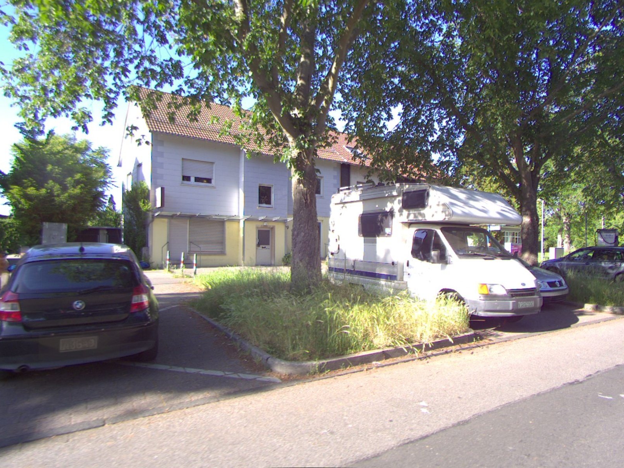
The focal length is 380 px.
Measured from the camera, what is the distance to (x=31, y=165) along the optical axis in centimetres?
1666

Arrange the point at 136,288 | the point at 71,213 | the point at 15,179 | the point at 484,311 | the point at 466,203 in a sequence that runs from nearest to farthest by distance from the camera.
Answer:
the point at 136,288 → the point at 484,311 → the point at 466,203 → the point at 15,179 → the point at 71,213

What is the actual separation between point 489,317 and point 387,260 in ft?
7.77

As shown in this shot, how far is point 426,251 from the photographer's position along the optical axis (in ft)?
27.4

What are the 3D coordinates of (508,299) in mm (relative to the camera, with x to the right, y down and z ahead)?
(3424, 1103, 6672)

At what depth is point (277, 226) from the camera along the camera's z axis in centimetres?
2263

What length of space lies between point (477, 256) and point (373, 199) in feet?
8.79

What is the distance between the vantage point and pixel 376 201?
346 inches

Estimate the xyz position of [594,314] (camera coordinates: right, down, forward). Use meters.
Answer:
(6.34, 1.73, 8.60)

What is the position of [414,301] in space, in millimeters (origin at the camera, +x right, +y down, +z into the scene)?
(1759, 1115, 6559)

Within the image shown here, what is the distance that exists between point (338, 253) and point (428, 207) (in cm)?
323

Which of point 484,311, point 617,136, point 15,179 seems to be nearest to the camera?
point 484,311

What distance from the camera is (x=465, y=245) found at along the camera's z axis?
9000 mm

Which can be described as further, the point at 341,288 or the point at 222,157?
the point at 222,157

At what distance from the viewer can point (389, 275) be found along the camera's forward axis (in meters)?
8.27

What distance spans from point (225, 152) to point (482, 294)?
17524mm

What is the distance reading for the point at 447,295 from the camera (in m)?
6.48

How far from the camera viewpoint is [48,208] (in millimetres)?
16612

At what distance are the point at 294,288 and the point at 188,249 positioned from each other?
14.4 metres

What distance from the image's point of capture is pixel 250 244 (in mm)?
21601

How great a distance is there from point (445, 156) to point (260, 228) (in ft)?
35.3

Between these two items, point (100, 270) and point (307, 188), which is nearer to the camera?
point (100, 270)

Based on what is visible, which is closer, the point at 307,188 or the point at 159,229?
the point at 307,188
